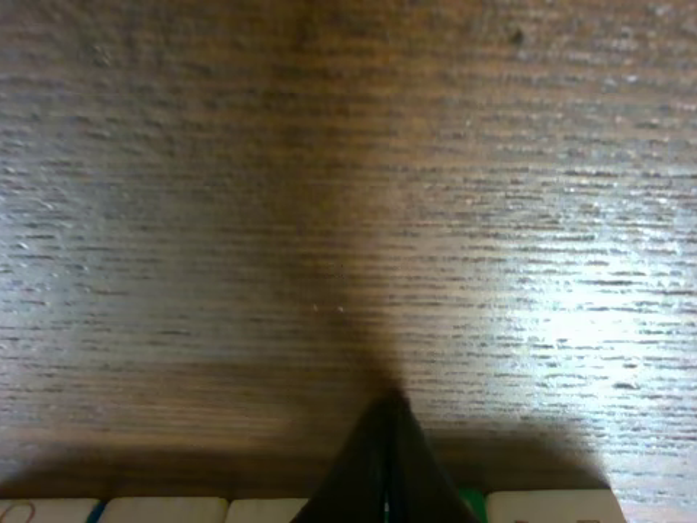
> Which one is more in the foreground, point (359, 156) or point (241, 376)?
Point (359, 156).
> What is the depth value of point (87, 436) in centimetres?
10.3cm.
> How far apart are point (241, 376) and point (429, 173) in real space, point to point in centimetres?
5.2cm.
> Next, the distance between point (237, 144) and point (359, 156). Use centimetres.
1.7cm.
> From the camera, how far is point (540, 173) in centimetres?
6.5cm.
